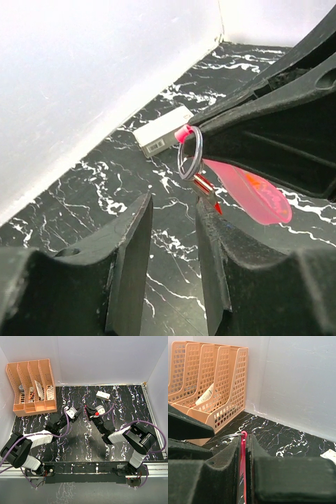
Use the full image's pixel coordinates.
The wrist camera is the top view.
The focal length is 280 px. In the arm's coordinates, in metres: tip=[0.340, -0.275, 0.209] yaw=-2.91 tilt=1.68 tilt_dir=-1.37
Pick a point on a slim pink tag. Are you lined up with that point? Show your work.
Slim pink tag: at (251, 192)
Going straight down, the gripper lands at: (228, 323)
Offset right in the picture: about 0.044 m
Offset up in the picture: about 0.027 m
Picture right, in the arm's axes = (cos(yaw), sin(yaw)) = (cos(-2.91), sin(-2.91)) = (-0.973, -0.230)
Picture up, in the arm's axes = (-sin(yaw), cos(yaw)) = (0.230, -0.973)
Move = offset right * picture right + offset up * picture up = 0.044 * (-0.973, -0.230) + 0.027 * (0.230, -0.973) = (-0.037, -0.036) m
Goal = tip + move = (0.340, -0.275) + (-0.037, -0.036) = (0.303, -0.311) m
Distance to move = sqrt((-0.037)^2 + (-0.036)^2) = 0.052 m
Lined up (within 0.02 m)? 0.052 >= 0.02, so no
